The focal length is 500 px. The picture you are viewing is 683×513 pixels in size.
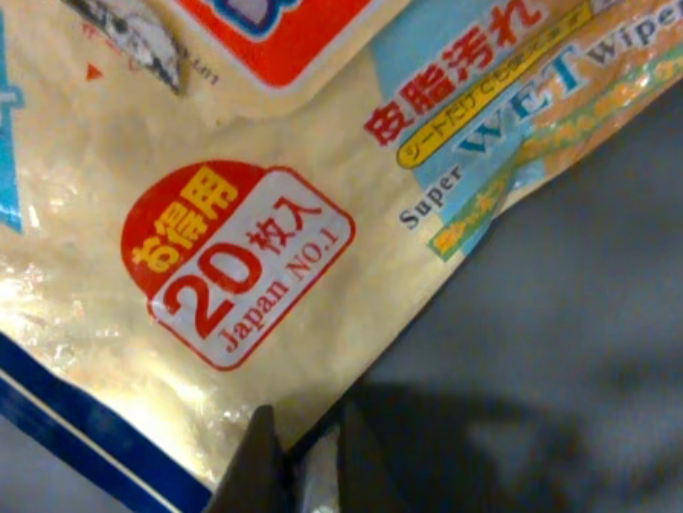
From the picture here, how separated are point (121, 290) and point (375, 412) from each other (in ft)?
0.180

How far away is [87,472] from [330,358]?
0.054 meters

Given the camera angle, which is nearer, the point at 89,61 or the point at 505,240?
the point at 89,61

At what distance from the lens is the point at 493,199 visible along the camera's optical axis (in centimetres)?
9.3

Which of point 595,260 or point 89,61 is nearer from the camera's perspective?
point 89,61

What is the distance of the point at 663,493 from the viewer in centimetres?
10.2

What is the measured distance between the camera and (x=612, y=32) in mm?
89

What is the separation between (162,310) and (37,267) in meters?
0.025

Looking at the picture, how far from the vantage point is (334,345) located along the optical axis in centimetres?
9.5

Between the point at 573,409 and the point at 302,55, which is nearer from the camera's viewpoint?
the point at 302,55

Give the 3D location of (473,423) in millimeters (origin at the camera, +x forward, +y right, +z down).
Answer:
(101, 26, 34)

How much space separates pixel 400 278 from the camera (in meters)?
0.094

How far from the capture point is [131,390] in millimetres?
96

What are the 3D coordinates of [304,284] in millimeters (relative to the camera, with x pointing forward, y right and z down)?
(92, -7, 5)

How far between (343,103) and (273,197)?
0.066 ft

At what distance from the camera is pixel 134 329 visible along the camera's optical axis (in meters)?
0.092

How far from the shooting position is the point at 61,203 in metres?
0.084

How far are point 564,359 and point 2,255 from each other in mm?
110

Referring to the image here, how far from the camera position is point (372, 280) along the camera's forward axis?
9.4 cm

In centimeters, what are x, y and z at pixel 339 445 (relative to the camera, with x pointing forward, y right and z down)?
(7.8, 0.0, 3.0)
